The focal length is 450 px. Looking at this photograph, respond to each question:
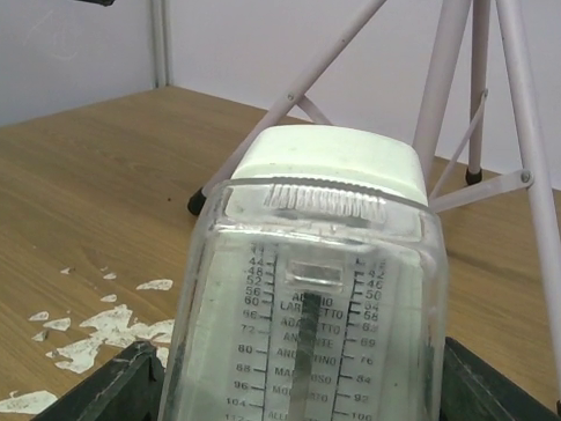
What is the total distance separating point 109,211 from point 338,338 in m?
0.412

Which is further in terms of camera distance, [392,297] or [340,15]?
[340,15]

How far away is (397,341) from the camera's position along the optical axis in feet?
0.253

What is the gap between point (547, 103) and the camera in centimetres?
55.0

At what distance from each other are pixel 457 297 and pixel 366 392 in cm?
31.8

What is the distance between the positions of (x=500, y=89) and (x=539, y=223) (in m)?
0.382

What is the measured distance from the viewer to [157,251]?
0.394 metres

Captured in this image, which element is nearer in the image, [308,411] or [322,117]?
[308,411]

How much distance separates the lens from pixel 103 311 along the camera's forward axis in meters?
0.326

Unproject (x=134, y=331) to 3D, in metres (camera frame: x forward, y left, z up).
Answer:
(0.312, 0.100, -0.083)

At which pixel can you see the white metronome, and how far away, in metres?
(305, 315), 0.077 metres

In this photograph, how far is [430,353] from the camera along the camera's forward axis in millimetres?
79

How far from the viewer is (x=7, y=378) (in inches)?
10.70

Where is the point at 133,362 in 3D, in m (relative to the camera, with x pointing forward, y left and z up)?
(0.083, 0.027, -0.028)

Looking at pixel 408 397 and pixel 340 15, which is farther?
pixel 340 15

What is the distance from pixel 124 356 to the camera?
8.4 centimetres

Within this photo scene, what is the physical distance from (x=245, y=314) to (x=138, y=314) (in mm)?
273

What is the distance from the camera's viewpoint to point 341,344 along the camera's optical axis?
0.076 meters
